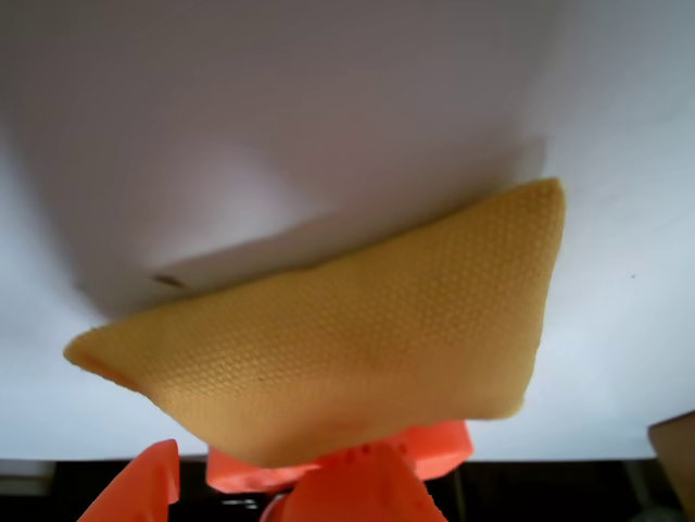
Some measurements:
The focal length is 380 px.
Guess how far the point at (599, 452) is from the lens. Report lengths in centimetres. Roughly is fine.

approx. 29cm

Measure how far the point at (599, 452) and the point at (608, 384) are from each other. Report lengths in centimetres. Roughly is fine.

approx. 20cm

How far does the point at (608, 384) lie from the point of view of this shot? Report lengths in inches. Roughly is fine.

approx. 6in

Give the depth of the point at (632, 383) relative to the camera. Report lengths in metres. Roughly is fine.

approx. 0.15m

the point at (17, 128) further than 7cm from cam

no

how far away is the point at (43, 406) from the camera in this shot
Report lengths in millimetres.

approx. 97mm

